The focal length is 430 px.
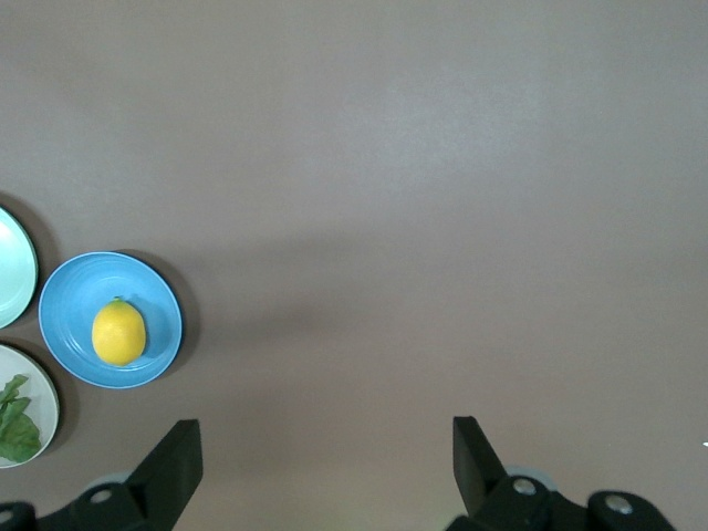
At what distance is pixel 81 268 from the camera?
58.8cm

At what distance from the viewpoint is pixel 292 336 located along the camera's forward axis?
0.62 m

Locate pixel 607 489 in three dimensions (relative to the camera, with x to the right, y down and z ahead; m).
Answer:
(0.386, 0.342, 0.651)

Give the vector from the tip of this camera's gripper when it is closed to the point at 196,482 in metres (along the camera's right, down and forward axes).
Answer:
(-0.044, 0.014, -0.018)

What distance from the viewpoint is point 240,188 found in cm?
57.6

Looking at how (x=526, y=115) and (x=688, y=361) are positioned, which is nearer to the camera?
(x=526, y=115)

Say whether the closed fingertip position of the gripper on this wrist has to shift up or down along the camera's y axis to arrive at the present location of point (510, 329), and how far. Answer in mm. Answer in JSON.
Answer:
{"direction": "down", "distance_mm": 28}

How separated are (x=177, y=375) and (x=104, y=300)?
15.0 cm

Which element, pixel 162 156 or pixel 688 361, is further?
pixel 688 361

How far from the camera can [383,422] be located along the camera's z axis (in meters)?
0.64

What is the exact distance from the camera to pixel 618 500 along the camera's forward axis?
0.315ft

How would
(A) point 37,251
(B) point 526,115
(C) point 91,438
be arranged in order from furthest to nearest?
1. (C) point 91,438
2. (A) point 37,251
3. (B) point 526,115

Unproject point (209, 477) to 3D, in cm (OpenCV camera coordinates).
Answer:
(-23.0, 32.8, 66.4)

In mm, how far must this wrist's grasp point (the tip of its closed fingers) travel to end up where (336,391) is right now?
483

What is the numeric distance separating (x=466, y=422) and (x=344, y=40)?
0.52 meters

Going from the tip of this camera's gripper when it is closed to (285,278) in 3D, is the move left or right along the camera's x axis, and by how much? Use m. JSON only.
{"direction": "left", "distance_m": 0.088}

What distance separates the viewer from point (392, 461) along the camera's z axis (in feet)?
2.14

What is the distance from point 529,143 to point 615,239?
0.586 feet

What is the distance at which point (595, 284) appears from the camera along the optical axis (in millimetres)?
590

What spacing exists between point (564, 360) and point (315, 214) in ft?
1.35

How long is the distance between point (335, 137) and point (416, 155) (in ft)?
0.35

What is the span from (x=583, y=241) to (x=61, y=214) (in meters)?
0.72

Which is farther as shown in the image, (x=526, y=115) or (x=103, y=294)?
(x=103, y=294)

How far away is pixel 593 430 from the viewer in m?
0.63

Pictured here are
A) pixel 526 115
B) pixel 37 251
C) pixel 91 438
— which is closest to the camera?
pixel 526 115

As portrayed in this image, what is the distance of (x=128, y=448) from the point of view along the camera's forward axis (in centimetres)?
65.8

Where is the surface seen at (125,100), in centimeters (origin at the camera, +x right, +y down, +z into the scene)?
(-30.3, -22.0, 55.7)
